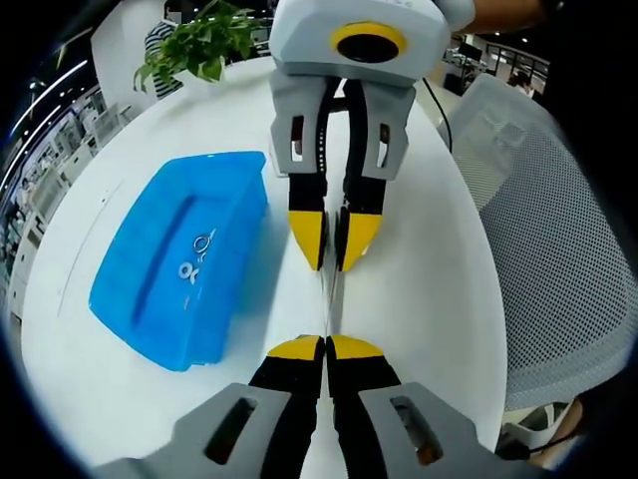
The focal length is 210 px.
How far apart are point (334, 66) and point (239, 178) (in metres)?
0.134

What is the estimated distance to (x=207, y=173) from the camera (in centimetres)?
17.6

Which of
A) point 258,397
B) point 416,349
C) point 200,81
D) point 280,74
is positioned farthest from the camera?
point 200,81

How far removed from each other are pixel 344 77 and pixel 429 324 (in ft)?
0.553

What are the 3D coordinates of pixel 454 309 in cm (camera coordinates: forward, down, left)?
(13.6, 5.4, -10.2)

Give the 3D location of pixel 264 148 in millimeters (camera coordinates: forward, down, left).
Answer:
(256, -124, 80)

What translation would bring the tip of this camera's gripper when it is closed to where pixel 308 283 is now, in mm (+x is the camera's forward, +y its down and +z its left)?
(36, -27, 15)

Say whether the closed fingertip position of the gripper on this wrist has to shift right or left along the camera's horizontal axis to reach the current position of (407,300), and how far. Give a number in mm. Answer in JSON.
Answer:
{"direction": "right", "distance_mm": 58}

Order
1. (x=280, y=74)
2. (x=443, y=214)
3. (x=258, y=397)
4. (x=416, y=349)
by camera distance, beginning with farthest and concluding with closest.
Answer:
1. (x=443, y=214)
2. (x=416, y=349)
3. (x=280, y=74)
4. (x=258, y=397)

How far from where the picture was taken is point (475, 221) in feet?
0.611

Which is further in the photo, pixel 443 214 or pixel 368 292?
pixel 443 214

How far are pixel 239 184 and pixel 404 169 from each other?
0.184 m

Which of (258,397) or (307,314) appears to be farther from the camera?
(307,314)

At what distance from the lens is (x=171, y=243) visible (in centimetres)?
16.9

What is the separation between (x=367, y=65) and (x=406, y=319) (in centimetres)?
15.5

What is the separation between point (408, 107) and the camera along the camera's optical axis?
0.324 ft

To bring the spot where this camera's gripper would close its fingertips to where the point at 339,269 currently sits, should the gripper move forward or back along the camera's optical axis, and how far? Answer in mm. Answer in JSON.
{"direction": "forward", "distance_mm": 32}

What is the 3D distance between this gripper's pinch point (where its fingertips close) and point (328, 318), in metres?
0.022

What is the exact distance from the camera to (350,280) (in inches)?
6.02

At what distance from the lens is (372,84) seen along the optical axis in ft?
0.302

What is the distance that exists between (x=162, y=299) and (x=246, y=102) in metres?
0.452

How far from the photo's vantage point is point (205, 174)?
0.177 m

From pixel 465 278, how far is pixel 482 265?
0.099ft

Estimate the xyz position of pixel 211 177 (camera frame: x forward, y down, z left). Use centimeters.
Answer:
(18.0, -6.3, 11.0)

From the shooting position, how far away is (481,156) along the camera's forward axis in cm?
25.2

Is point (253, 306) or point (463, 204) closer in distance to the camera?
point (253, 306)

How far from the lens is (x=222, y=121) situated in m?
0.331
